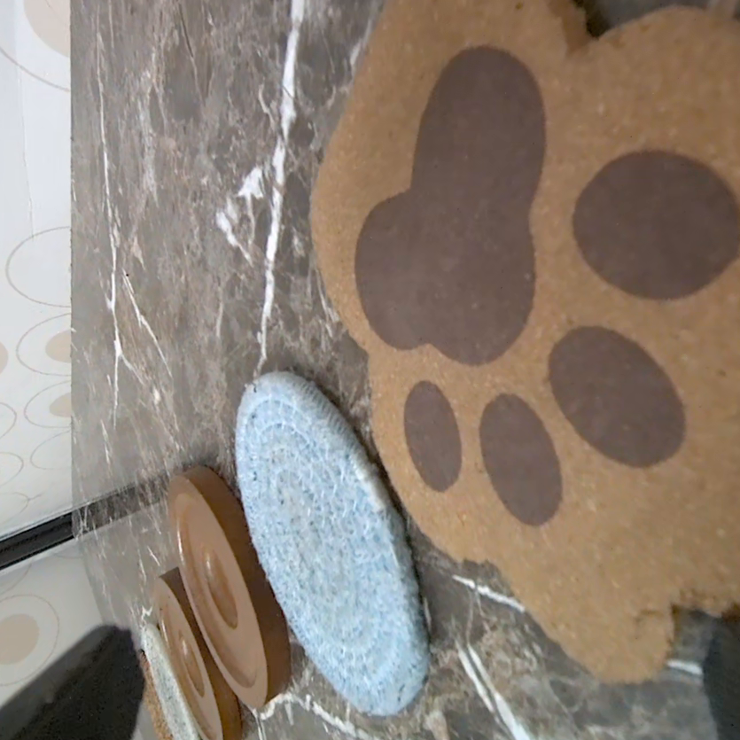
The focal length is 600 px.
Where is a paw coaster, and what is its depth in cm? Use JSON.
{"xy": [605, 224], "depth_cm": 9.1}
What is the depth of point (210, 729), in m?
0.380
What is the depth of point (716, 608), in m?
0.092
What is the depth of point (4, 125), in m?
0.381
